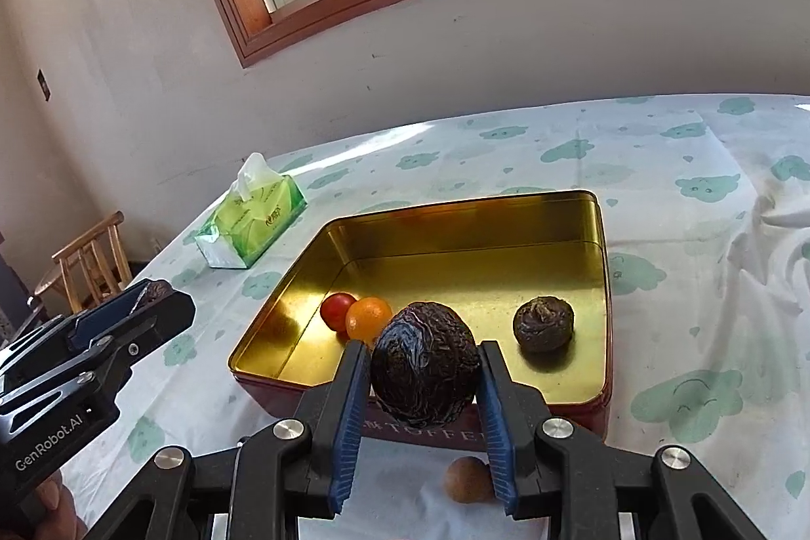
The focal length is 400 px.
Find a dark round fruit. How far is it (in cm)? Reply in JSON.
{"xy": [425, 367], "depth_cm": 9.8}
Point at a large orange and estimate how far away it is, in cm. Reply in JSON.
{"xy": [370, 313], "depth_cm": 27.4}
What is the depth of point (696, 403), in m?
0.168
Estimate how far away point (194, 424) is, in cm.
27.2
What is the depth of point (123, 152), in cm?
141.3
